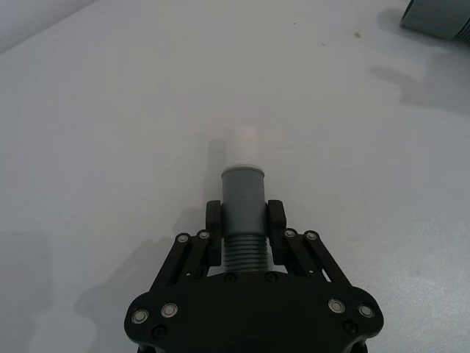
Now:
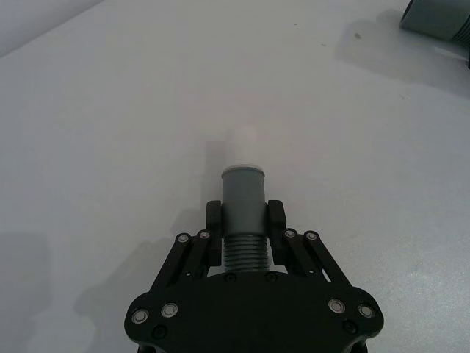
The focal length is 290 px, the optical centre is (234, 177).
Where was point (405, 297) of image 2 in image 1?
[406, 301]
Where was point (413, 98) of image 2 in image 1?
[416, 100]
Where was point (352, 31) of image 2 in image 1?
[353, 30]
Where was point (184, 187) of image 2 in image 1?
[184, 188]
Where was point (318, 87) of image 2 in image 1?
[320, 87]
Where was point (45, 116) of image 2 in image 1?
[46, 116]
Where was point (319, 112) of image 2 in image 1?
[320, 114]
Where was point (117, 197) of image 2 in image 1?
[116, 198]
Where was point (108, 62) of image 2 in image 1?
[108, 62]
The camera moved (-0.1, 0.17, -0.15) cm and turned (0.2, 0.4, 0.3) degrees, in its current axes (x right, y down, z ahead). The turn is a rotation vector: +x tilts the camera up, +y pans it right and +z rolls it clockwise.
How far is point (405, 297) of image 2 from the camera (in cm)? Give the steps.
Same point in image 1: (406, 301)
Lens distortion: small
Without the rotation = (406, 301) rotated by (-0.2, -0.4, -0.3) degrees = (404, 301)
Parallax in y = 301 - 297 = 4 px, too small to triangulate
Depth by eye ~ 16.5 cm
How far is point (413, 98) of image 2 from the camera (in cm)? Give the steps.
Same point in image 1: (416, 100)
Lens distortion: small
Without the rotation = (416, 100) rotated by (-0.2, -0.4, -0.3) degrees = (413, 100)
Parallax in y = 100 - 98 = 2 px, too small to triangulate
Depth by eye ~ 21.6 cm
